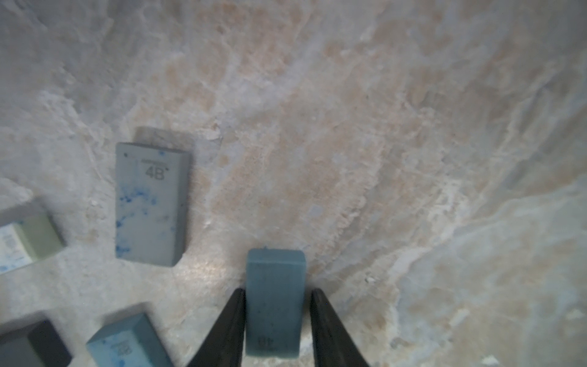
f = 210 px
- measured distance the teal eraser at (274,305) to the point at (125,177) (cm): 7.6
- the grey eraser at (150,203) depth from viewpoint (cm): 8.0
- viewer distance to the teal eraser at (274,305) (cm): 8.7
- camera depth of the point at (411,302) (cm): 9.7
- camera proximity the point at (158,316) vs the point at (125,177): point at (125,177)
